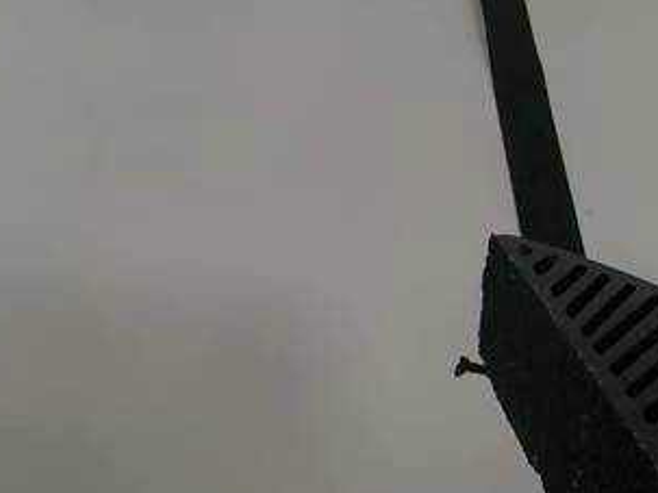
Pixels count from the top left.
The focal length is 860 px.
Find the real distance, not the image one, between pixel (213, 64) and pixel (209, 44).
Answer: Looks like 1.5 centimeters.
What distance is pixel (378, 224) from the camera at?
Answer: Looks like 35.8 centimeters.
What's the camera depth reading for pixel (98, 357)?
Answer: Roughly 31.0 centimeters from the viewpoint.
